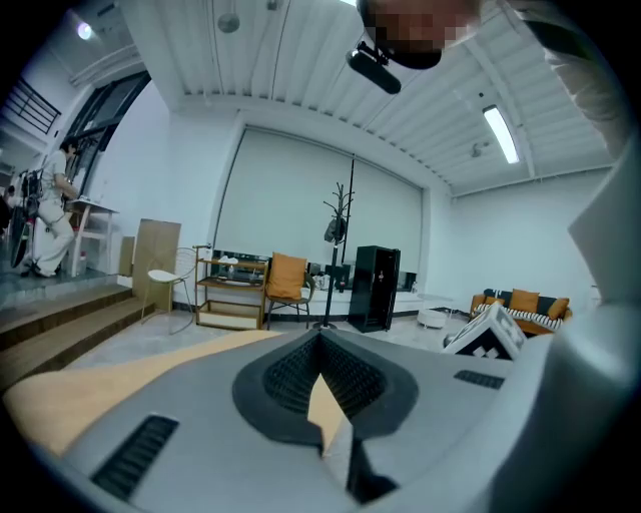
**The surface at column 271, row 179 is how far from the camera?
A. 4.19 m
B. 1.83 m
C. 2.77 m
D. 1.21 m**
B

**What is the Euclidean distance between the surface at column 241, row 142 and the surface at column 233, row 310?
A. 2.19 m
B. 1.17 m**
A

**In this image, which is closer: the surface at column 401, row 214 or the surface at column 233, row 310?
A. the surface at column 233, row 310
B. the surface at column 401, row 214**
A

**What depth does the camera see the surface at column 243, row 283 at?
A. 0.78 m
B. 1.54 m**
B

